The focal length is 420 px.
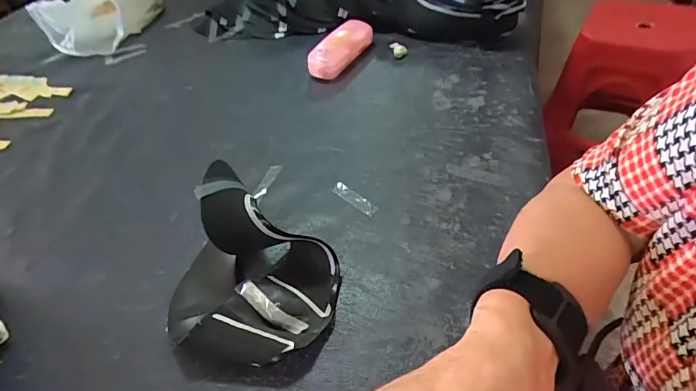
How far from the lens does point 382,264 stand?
41.2cm

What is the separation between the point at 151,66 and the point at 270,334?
0.548m

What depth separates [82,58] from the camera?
760 mm

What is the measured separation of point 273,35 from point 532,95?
0.409 m

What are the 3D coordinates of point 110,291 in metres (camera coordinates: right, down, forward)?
(-0.240, 0.098, 0.422)

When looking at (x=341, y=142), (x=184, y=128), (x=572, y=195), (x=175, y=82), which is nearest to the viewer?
(x=572, y=195)

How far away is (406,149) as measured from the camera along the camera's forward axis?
0.504 m

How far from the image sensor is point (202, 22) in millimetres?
778

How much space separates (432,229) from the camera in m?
0.432

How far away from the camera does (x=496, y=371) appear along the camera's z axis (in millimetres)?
153

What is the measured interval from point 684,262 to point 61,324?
497 millimetres

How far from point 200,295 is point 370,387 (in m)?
0.182

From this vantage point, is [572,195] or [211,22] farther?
[211,22]

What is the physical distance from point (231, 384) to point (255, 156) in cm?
26.8

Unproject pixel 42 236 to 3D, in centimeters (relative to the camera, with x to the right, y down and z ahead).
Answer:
(-35.3, 4.7, 48.2)

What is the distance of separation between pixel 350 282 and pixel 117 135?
0.415 meters

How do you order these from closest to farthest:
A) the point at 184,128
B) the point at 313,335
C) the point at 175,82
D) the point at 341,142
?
the point at 313,335
the point at 341,142
the point at 184,128
the point at 175,82

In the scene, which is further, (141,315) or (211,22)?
(211,22)

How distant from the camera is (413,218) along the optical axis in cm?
44.3

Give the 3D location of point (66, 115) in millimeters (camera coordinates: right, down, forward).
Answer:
(-433, -124, 648)

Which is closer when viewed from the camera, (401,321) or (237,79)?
(401,321)

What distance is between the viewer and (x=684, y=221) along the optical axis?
0.226 m

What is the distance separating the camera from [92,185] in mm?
532
